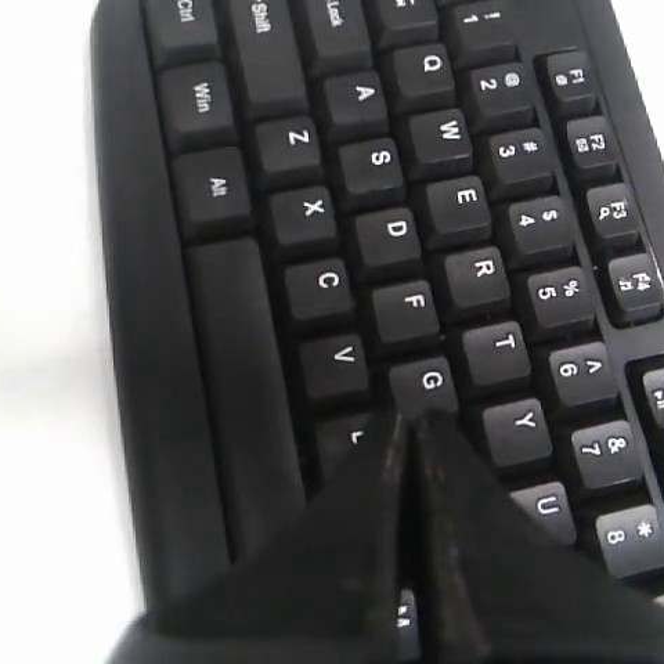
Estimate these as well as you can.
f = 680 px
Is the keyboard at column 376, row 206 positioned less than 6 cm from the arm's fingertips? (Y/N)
N.

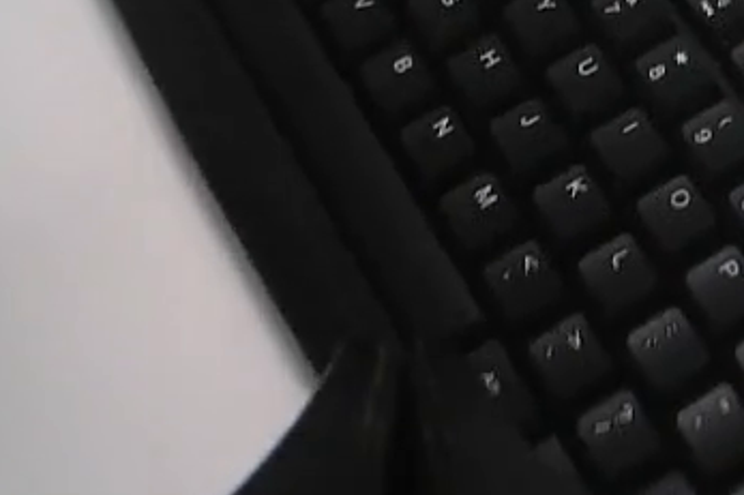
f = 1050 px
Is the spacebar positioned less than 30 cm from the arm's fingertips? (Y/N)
Y.

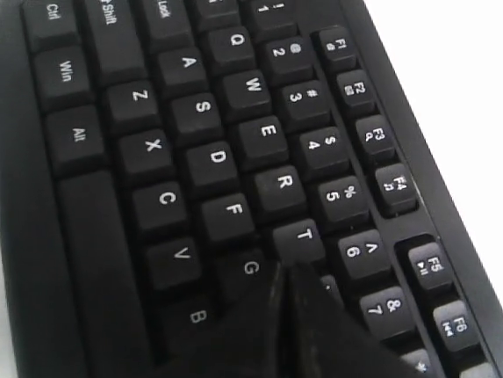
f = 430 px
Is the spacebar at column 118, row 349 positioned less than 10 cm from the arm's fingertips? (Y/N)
Y.

